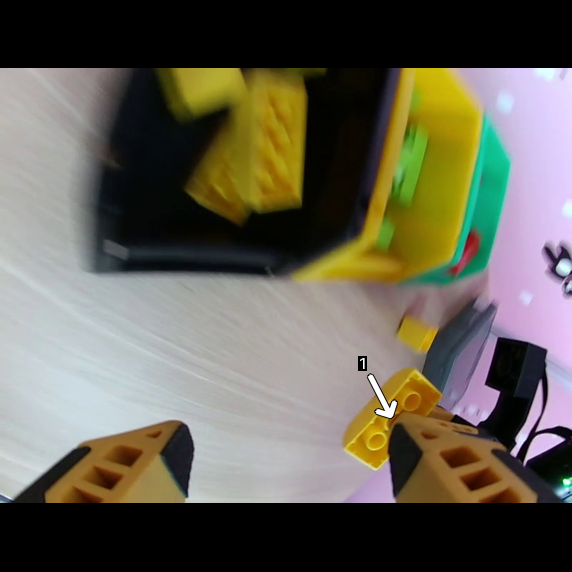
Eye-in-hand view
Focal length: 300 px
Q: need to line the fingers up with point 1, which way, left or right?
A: right
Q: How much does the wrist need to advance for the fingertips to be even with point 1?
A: 5.1 centimeters
